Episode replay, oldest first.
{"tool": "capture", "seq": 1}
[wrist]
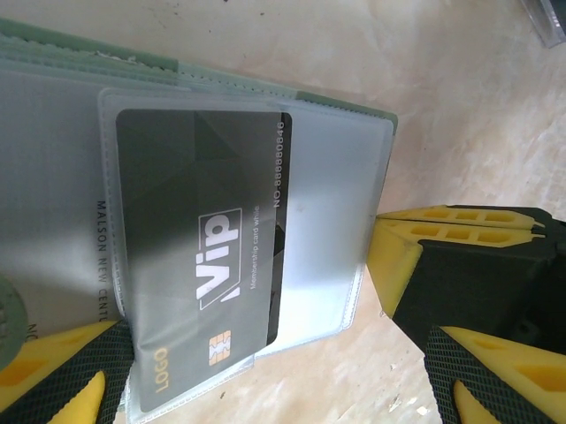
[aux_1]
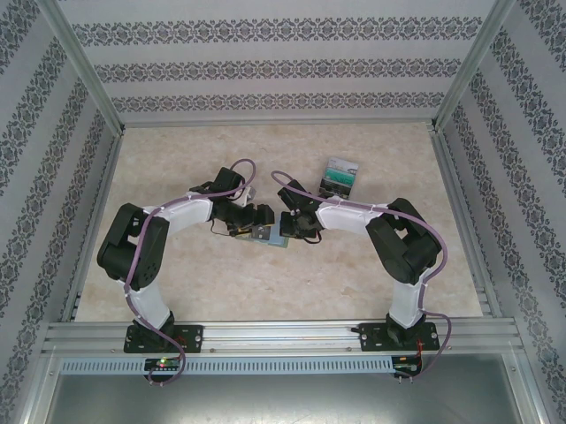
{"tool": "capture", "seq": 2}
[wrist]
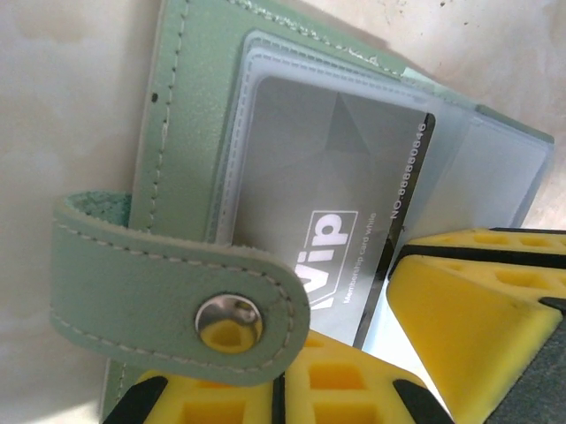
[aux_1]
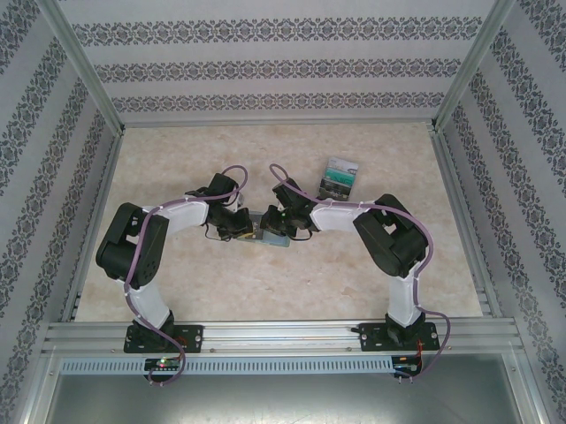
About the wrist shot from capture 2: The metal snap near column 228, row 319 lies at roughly 0.050 m from the camera.
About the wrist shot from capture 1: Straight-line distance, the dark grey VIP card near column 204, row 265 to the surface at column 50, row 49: 0.064 m.
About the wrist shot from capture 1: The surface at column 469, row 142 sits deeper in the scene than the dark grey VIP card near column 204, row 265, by 0.104 m.
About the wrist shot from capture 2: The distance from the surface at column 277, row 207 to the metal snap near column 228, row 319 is 0.035 m.
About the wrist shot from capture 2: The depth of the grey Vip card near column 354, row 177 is 0.087 m.
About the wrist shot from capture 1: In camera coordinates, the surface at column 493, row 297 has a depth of 0.111 m.
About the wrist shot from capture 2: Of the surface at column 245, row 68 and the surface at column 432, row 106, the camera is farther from the surface at column 432, row 106.
